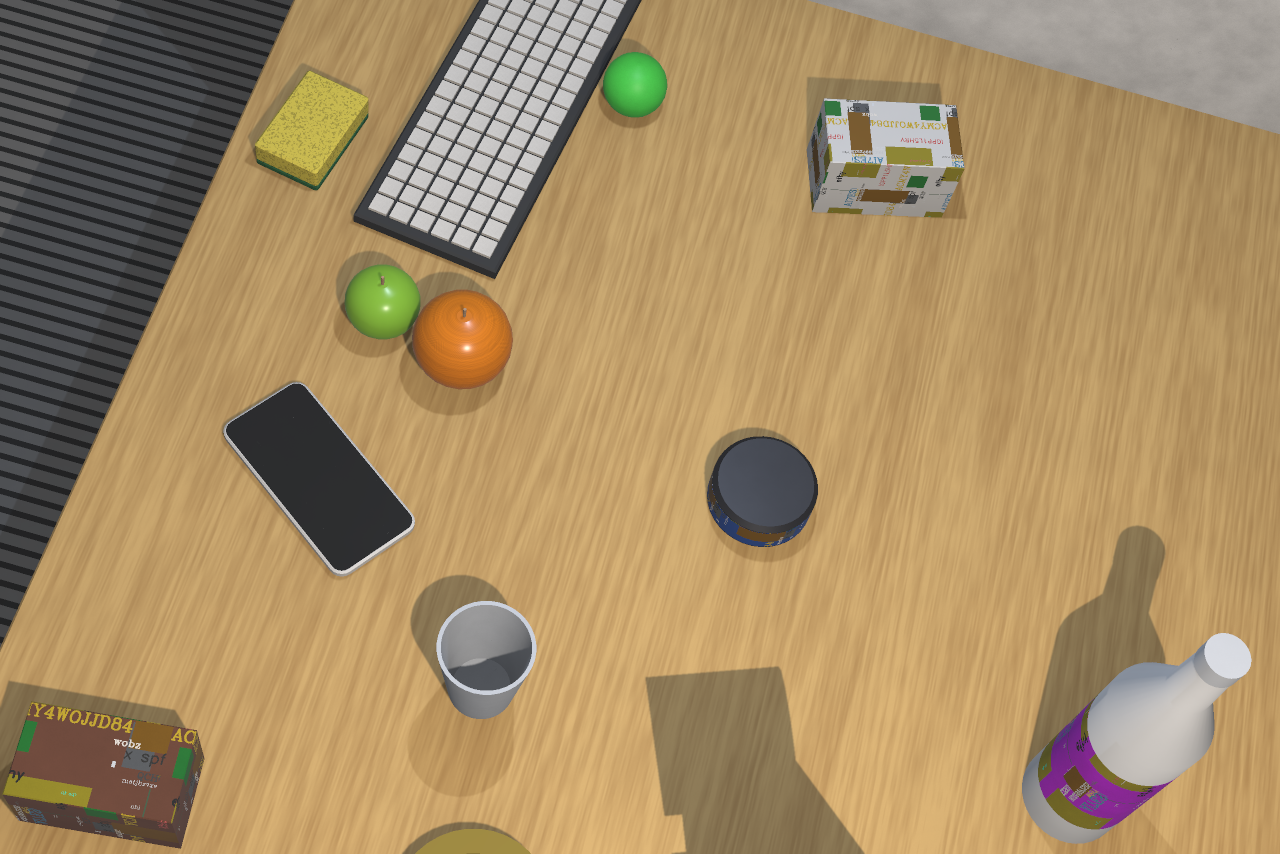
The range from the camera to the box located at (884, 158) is 1.6 m.
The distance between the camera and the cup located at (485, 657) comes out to 1.4 m.
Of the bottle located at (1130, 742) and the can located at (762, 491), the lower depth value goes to the bottle.
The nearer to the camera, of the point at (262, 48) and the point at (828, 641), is the point at (828, 641).
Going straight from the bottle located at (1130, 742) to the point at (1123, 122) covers 0.7 m.
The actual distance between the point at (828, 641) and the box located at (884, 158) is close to 0.4 m.
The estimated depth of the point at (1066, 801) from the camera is 1.4 m.
